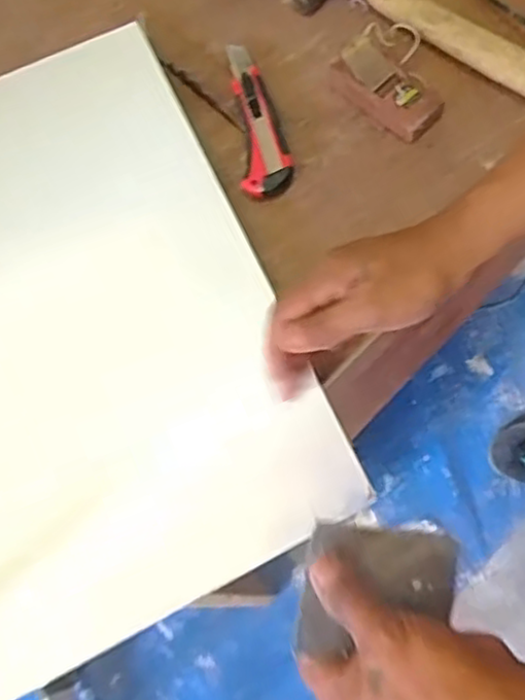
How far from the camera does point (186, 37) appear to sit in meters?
0.670

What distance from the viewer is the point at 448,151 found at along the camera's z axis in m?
0.580

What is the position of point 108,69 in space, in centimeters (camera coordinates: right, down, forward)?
(-14.8, -27.6, 66.3)

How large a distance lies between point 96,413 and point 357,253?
0.382 meters

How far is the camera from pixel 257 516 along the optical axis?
1.672 feet

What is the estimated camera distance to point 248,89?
2.038ft

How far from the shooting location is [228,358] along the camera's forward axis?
712 millimetres

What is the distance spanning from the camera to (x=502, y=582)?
3.898 ft

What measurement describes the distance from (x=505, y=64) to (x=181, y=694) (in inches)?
42.33

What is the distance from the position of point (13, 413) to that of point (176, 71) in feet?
1.167

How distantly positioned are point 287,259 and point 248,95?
167mm

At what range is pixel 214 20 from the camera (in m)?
0.672

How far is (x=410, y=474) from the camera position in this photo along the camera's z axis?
1.251 metres

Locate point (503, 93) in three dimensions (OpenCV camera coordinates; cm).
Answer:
(21.9, -23.3, 58.3)

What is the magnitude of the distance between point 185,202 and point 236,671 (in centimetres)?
84.9

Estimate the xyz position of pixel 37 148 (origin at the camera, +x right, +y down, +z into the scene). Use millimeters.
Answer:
(-209, -195, 664)

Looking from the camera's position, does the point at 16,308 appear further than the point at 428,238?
Yes

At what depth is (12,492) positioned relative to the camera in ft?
2.260

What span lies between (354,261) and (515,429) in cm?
91.4
